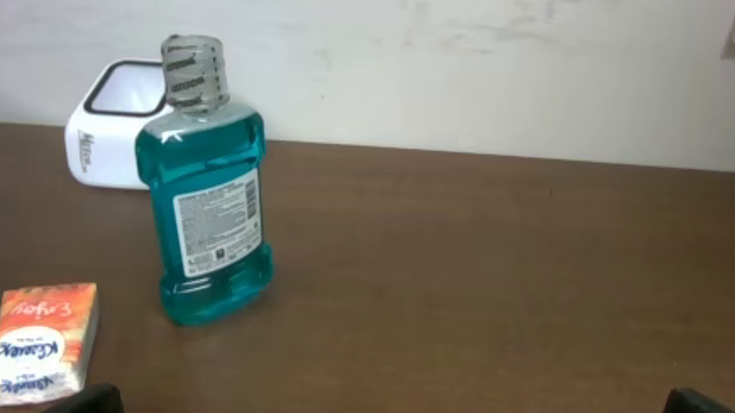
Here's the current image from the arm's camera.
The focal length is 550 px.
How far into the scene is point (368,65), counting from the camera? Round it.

60 centimetres

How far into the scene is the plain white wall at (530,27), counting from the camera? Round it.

57 centimetres

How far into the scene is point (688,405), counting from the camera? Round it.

8 centimetres

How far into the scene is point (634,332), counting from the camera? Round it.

37 centimetres

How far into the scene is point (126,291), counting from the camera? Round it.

39 centimetres

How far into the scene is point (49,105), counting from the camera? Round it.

65 centimetres

